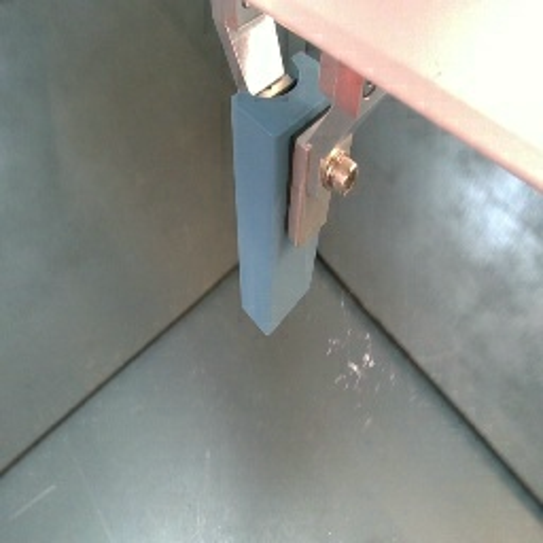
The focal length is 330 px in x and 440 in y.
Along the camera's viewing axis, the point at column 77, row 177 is 24.7 cm out.
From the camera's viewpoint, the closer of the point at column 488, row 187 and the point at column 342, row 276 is the point at column 488, row 187.
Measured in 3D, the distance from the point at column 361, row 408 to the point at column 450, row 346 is 8.7 cm.
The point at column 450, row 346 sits 28.4 cm from the camera.
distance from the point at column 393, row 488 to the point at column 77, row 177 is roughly 30.3 cm
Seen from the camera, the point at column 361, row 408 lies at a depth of 28.6 cm.
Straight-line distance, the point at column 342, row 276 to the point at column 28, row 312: 26.5 cm.
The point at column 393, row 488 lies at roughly 26.1 cm from the camera.
